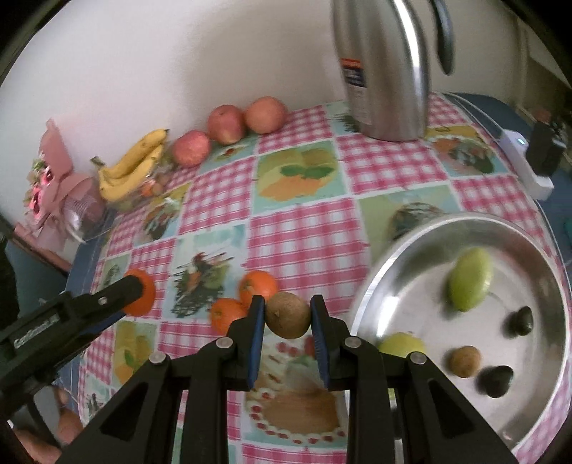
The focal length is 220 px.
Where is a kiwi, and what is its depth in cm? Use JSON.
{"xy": [286, 314], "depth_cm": 10.7}
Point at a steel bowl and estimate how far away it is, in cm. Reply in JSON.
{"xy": [402, 295], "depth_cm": 16.1}
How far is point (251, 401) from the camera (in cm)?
16.0
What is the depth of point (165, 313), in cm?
23.8
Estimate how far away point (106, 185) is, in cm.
35.8
